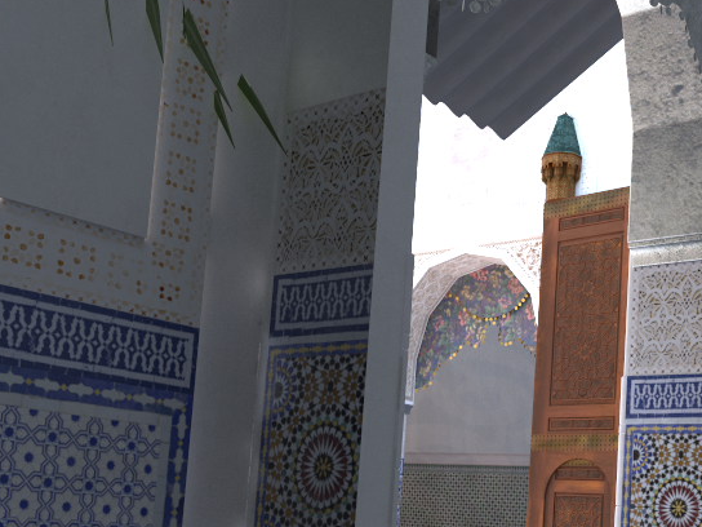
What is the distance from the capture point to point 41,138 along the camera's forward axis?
1.47 metres

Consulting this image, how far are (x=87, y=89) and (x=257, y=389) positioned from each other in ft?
1.63

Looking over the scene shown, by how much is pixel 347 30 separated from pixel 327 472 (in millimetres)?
662

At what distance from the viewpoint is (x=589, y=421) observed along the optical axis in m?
5.05

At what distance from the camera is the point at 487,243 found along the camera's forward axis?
582 cm

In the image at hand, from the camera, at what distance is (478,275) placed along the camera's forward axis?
242 inches

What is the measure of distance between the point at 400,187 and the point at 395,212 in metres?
0.04

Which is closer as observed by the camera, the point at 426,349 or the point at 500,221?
the point at 500,221

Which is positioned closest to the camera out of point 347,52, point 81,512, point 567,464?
point 81,512

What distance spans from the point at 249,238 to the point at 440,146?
4.52 m

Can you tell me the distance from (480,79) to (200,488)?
1.93 metres

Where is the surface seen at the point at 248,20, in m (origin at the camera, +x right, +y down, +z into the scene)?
(-0.15, -0.37, 1.78)

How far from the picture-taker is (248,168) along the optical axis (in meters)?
1.75

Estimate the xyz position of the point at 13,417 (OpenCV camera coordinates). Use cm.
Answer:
(-42, 19, 140)

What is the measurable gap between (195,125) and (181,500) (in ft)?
1.75

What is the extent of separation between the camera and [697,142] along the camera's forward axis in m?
2.48

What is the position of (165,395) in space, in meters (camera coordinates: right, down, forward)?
(-0.26, 0.18, 1.57)

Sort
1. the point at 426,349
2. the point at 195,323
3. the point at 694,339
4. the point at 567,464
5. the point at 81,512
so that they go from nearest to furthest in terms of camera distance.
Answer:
the point at 81,512 < the point at 195,323 < the point at 694,339 < the point at 567,464 < the point at 426,349

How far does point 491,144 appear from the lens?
19.5ft

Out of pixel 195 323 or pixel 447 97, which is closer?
pixel 195 323

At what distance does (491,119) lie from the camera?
339 centimetres

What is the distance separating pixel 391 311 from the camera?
150 cm

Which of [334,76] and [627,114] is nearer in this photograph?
[334,76]
